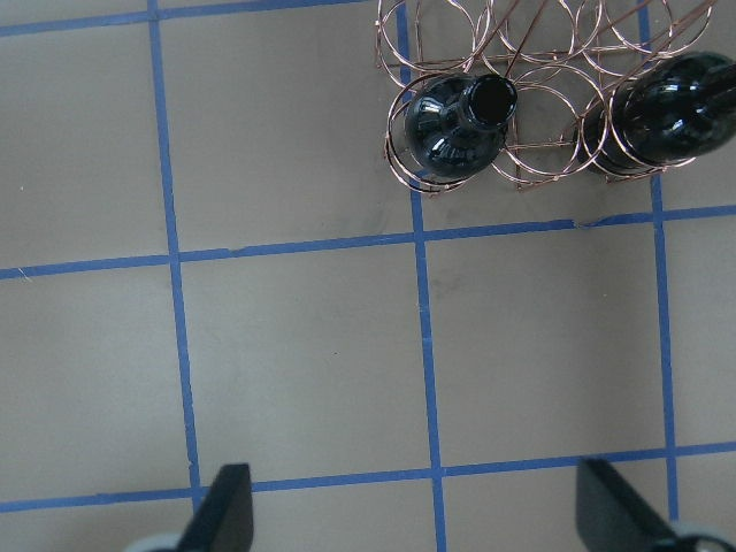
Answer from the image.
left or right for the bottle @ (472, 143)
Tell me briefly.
For the bottle @ (472, 143), it's right.
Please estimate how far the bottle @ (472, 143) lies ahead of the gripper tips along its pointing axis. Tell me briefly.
It's 19.8 cm.
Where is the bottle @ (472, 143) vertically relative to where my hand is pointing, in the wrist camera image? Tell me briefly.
Jog 12.2 cm up.
